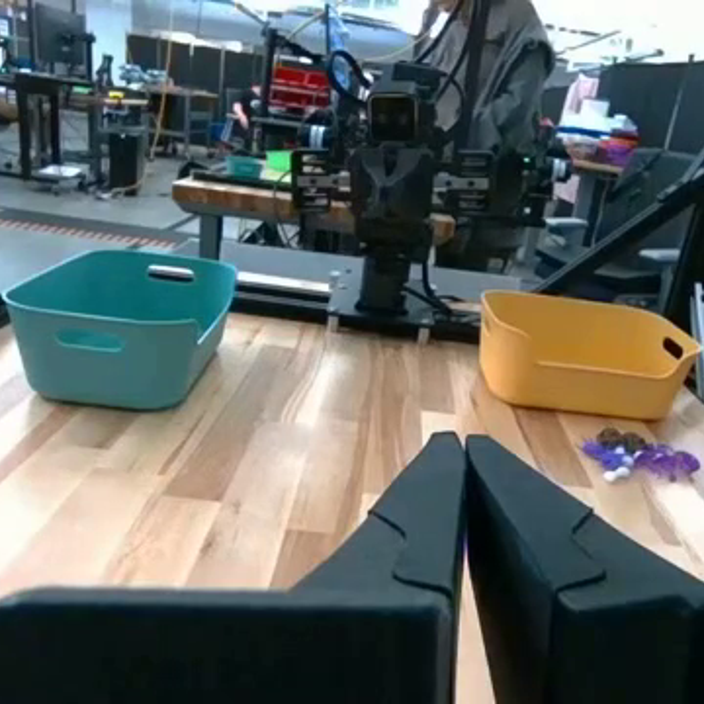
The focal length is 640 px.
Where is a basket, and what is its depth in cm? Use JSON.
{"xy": [566, 339], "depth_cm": 72.0}
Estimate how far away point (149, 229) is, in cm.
466.2
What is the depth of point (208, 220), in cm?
179.4
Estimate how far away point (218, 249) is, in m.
1.797
